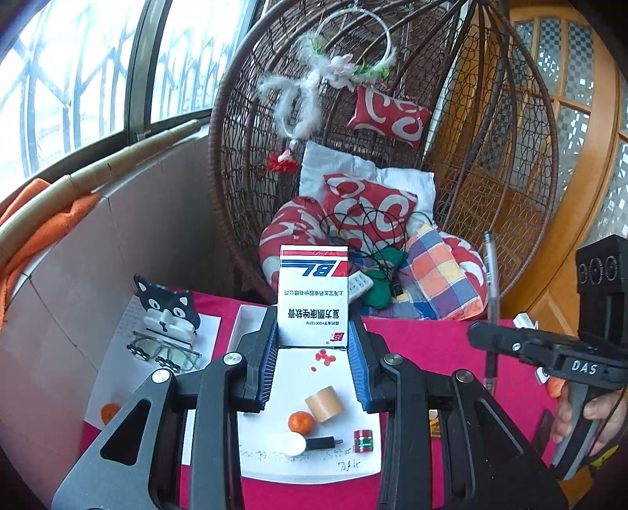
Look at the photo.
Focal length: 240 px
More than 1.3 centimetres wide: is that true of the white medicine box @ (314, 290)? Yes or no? yes
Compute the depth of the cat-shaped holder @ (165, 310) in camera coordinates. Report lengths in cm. roughly 35.0 centimetres
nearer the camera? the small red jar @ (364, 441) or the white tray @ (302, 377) the small red jar
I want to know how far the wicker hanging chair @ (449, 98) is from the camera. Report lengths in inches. roughly 30.2 inches
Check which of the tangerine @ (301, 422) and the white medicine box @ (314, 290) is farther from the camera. the tangerine
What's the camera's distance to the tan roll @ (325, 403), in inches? roughly 12.6 inches
